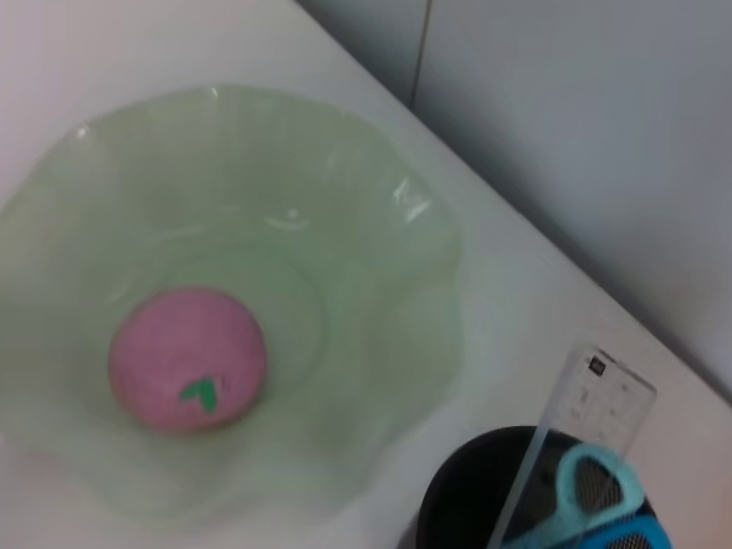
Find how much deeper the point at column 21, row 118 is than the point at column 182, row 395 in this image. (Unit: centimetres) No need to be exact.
The depth of the point at column 21, row 118 minus the depth of the point at column 182, row 395 comes out to 12 centimeters.

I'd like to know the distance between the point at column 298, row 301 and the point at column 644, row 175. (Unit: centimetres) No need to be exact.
A string stretched from the point at column 298, row 301 to the point at column 644, row 175 would measure 18 centimeters.

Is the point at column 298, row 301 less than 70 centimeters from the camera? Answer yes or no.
Yes.

